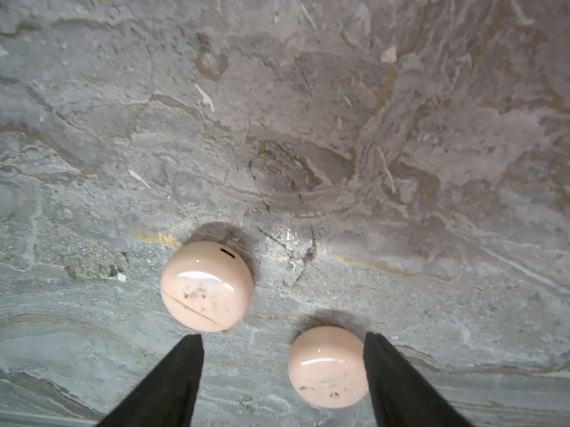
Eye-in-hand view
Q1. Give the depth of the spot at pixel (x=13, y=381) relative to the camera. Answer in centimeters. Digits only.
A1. 20.3

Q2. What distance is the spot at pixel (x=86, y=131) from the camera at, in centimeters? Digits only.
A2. 12.0

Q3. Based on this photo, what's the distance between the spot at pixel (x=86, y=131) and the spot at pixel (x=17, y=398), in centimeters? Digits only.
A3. 25.1

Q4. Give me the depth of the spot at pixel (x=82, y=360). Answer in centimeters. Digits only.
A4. 18.4

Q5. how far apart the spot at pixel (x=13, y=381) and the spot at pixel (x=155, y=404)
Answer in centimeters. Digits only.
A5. 25.1

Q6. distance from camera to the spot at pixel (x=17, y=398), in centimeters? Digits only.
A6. 21.1

